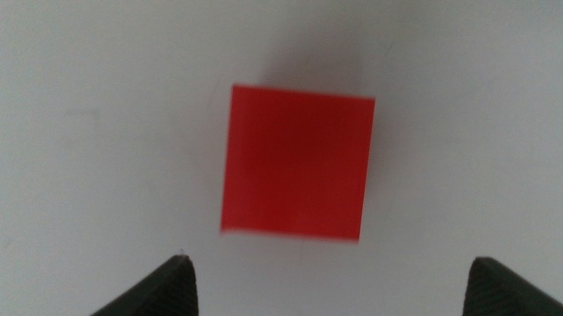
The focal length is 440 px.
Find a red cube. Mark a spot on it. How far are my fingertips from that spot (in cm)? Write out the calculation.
Where the fingertips would meet: pixel (329, 292), depth ≈ 11.9 cm
Red cube: pixel (296, 160), depth ≈ 15.4 cm
Ahead = object depth - fingertip depth = 15.4 - 11.9 = 3.5 cm
Right of the fingertips ≈ -1.0 cm
Down from the fingertips ≈ -3.7 cm
Straight-line distance = √(ahead² + right² + down²) = √(3.5² + (-1.0)² + (-3.7)²) = 5.2 cm
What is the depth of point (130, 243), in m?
0.204
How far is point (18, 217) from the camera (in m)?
0.202
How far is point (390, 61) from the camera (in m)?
0.195
